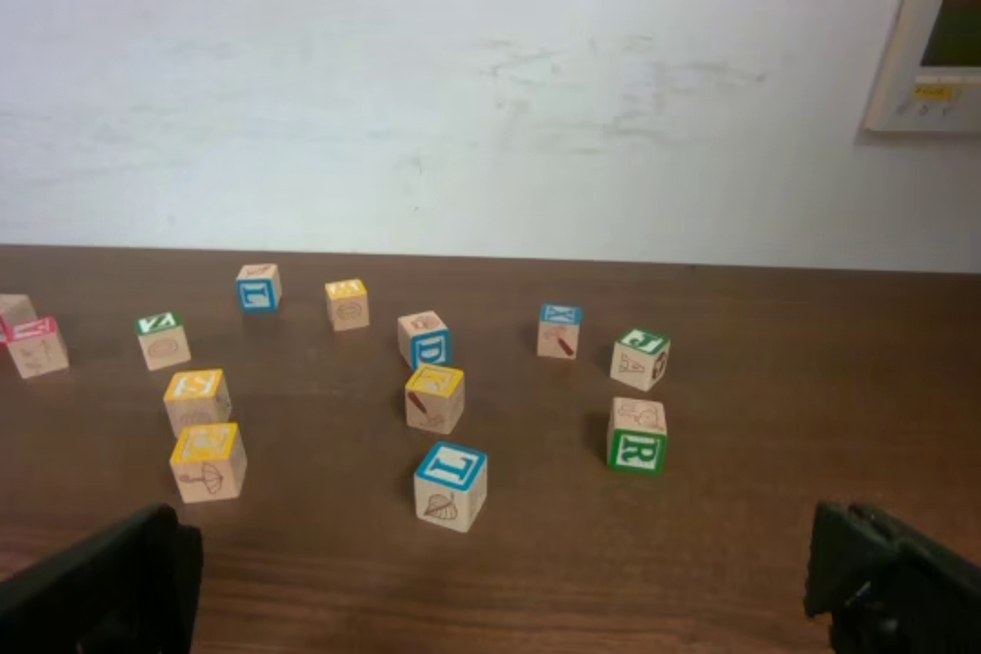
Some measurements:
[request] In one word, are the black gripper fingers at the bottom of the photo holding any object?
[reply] No
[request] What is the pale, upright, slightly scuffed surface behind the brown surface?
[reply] A wall
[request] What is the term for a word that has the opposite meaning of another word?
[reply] A word with the opposite meaning of another is called an antonym.
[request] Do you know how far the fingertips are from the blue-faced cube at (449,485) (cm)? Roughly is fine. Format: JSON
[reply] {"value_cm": 21}
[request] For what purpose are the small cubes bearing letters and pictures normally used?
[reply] Children's play and learning letters
